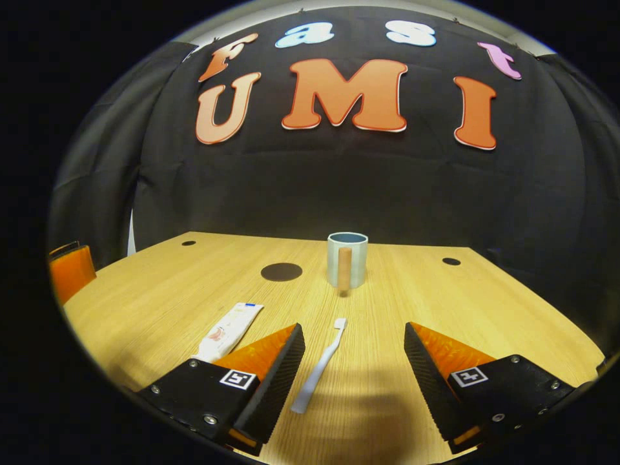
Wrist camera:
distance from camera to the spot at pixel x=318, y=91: 18 inches
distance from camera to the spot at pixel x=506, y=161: 15 inches
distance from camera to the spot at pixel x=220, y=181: 26 inches
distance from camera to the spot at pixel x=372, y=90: 17 inches
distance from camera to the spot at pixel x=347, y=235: 16 inches
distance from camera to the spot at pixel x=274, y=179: 24 inches
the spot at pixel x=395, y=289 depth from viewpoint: 14 inches
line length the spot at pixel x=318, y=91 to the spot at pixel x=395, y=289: 24 inches
